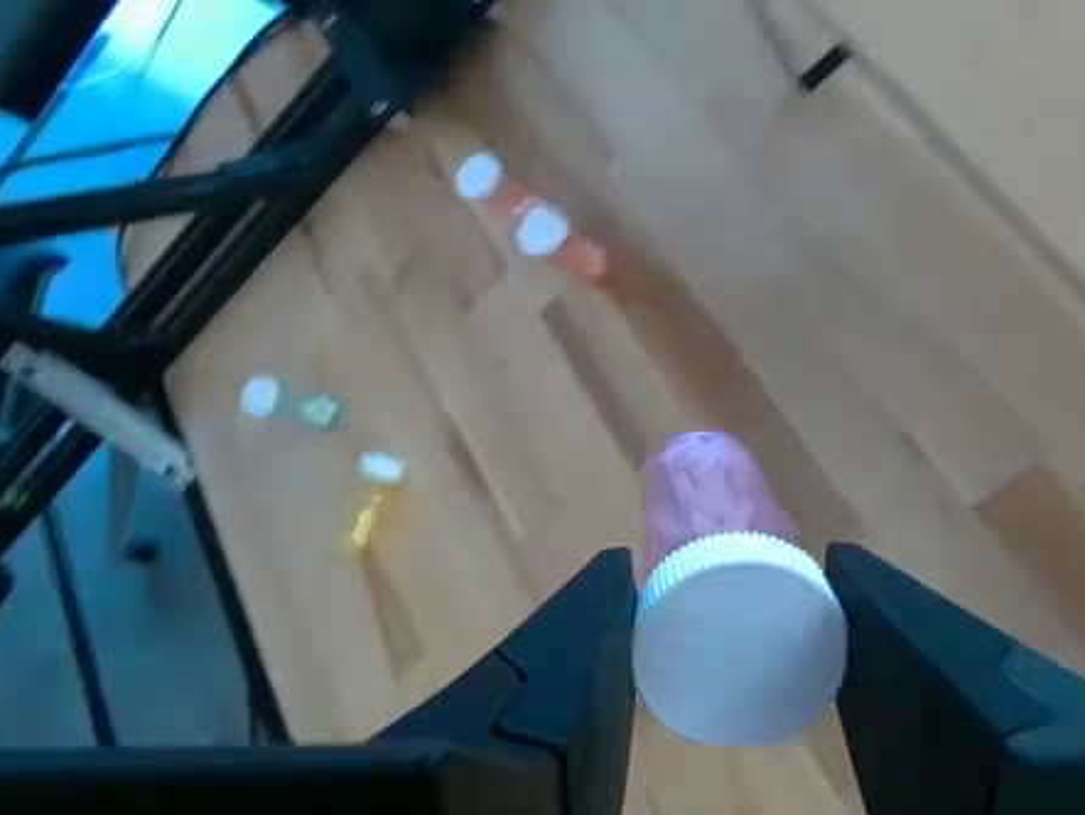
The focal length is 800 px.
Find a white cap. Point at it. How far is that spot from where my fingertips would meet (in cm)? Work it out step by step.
Where the fingertips would meet: at (739, 577), depth ≈ 10.9 cm
White cap: at (740, 624), depth ≈ 9.2 cm
Ahead = object depth - fingertip depth = 9.2 - 10.9 = -1.7 cm
Right of the fingertips ≈ -0.2 cm
Down from the fingertips ≈ 0.3 cm
Distance = √(ahead² + right² + down²) = √((-1.7)² + (-0.2)² + 0.3²) = 1.7 cm
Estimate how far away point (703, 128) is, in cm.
46.4
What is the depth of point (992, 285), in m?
0.381
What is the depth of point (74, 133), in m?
0.762
